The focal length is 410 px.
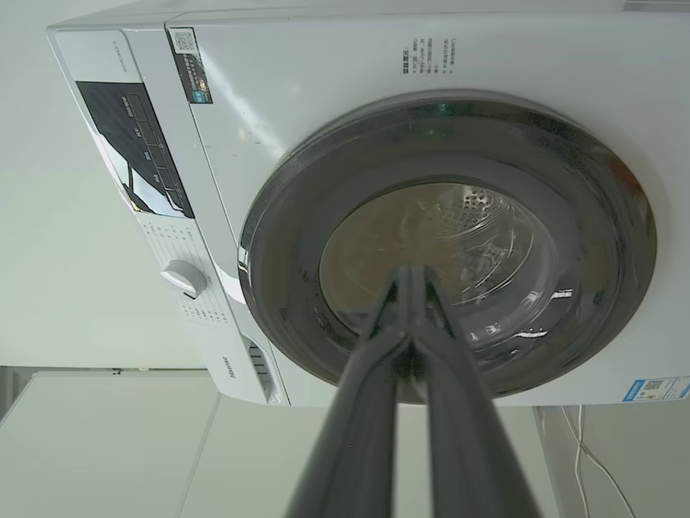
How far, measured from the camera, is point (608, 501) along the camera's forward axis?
3.254ft

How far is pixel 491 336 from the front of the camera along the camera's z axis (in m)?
0.60

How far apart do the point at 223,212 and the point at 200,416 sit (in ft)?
4.83

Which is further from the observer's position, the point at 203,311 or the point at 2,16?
the point at 2,16

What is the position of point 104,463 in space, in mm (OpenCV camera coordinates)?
(-881, 755, 1614)

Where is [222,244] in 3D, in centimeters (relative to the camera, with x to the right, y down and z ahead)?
(-14.6, -1.8, 51.7)

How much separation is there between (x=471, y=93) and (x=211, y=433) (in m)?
1.64

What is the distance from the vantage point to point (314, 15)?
0.35m

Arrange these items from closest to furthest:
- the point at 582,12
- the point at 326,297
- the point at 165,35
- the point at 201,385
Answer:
the point at 582,12
the point at 165,35
the point at 326,297
the point at 201,385

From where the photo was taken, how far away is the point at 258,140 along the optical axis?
421 mm

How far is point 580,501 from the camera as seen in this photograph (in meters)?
1.16

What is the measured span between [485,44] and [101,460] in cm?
189.0

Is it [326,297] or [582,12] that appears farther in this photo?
[326,297]

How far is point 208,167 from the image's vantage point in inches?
17.68

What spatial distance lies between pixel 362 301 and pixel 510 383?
260 mm

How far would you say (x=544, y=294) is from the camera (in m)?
0.52

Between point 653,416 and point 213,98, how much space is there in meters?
1.00

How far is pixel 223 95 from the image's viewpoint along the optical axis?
396 mm

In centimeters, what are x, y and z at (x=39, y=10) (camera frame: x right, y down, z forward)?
(-75.0, -61.3, 107.3)

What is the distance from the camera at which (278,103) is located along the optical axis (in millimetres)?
393

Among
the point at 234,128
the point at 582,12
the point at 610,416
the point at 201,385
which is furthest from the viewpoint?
the point at 201,385

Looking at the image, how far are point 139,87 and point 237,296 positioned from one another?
273 millimetres

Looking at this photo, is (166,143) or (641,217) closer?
(641,217)
